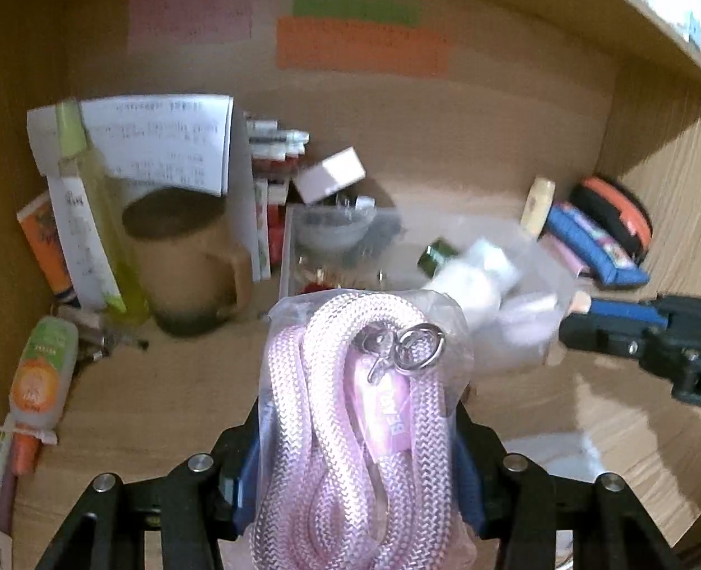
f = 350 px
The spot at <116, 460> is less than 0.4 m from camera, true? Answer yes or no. Yes.
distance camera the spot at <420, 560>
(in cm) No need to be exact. 7 cm.
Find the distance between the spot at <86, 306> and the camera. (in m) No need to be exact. 0.28 m.
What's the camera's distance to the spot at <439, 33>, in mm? 329 mm.
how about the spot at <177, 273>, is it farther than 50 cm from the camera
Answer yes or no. No.
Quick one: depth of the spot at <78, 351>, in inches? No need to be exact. 10 in.
